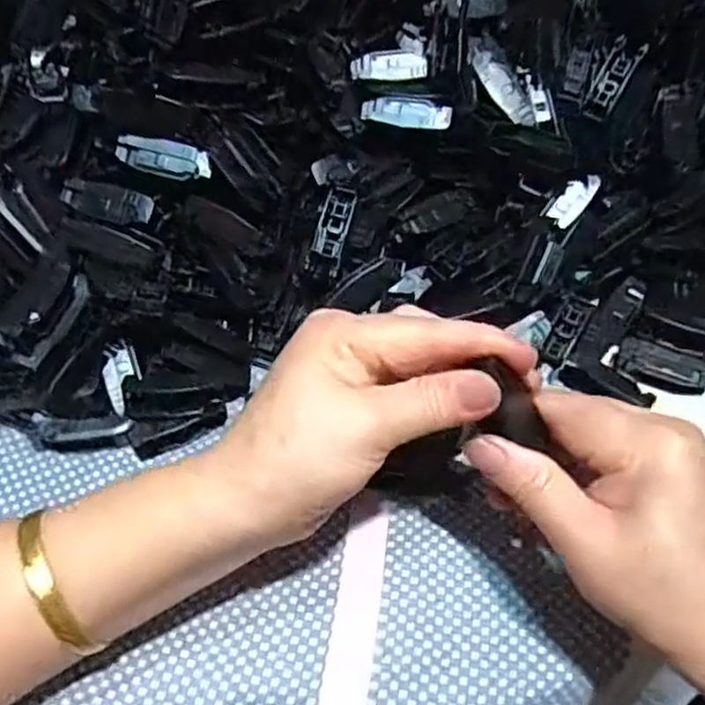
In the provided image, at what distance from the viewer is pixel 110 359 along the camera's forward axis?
35.2 cm

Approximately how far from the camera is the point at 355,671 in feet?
0.940

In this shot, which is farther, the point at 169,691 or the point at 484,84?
the point at 484,84

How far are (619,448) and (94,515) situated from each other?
0.181m

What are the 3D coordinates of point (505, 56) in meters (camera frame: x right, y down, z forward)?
(0.085, -0.164, 0.391)

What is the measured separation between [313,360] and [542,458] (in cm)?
9.2

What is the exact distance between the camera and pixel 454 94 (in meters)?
0.386

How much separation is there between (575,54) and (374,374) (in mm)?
268

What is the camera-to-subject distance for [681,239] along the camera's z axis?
1.264 ft

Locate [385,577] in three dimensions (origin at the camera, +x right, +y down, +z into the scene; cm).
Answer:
(1.5, 10.0, 31.2)

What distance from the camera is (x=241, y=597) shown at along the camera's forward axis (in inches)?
12.07

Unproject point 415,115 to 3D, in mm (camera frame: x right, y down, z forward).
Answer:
(34, -128, 379)

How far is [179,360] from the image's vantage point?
0.360m

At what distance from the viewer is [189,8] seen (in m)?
0.340

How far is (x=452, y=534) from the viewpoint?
0.326 meters

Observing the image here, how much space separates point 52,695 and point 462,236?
0.286 m

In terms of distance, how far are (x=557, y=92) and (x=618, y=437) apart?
0.235 metres

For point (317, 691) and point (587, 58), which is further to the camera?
point (587, 58)

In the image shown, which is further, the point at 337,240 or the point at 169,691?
the point at 337,240

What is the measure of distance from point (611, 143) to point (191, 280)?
24.2cm

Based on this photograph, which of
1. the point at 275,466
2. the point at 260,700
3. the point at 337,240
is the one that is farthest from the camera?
the point at 337,240

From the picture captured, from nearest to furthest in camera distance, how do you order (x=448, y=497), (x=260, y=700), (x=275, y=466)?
1. (x=275, y=466)
2. (x=260, y=700)
3. (x=448, y=497)

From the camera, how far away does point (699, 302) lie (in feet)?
1.253
